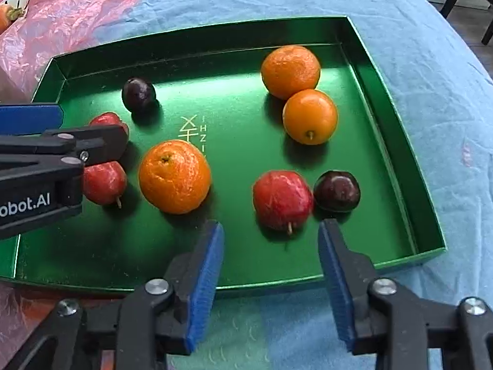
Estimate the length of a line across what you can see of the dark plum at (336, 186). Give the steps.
Physical span ≈ 2.7 cm
Endpoints: (336, 170), (338, 215)
Span in pixels = √((338 - 336)² + (215 - 170)²) = 45 px
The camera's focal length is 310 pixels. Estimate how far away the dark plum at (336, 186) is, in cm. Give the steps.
Depth = focal length × physical span / span in pixels = 310 × 2.7 / 45 = 18.6 cm
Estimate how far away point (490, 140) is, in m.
0.21
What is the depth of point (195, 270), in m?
0.08
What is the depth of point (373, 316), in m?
0.07
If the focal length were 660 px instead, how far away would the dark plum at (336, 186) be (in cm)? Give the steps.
Depth = focal length × physical span / span in pixels = 660 × 2.7 / 45 = 39.6 cm
